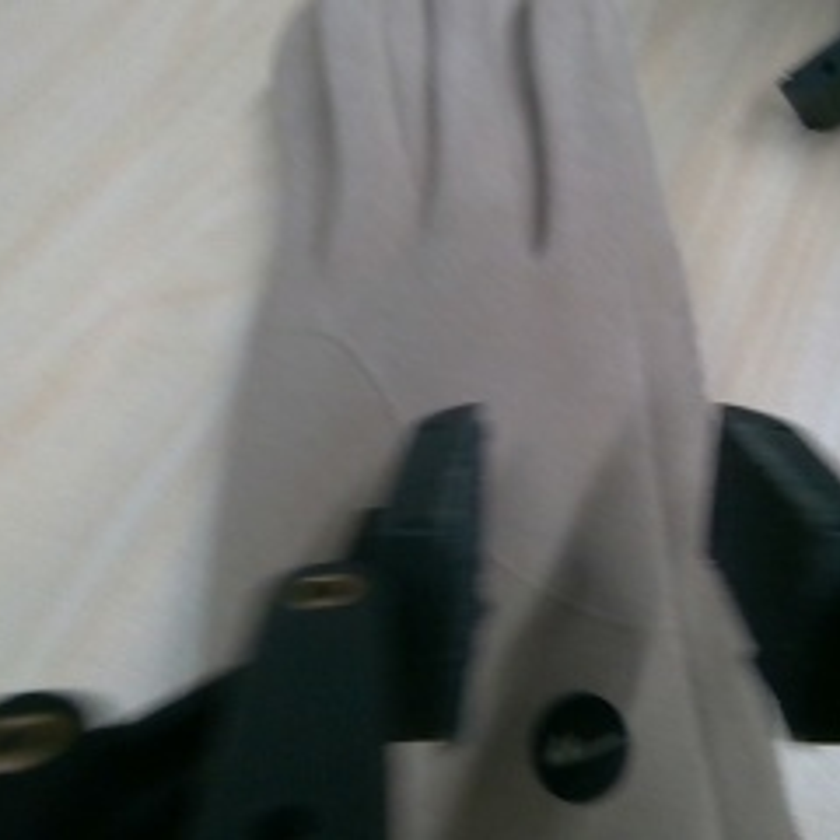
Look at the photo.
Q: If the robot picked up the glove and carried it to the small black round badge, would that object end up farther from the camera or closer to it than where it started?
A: Closer
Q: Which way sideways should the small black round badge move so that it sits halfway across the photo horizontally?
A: Left
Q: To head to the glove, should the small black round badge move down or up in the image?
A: Up
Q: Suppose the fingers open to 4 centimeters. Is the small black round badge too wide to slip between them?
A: No
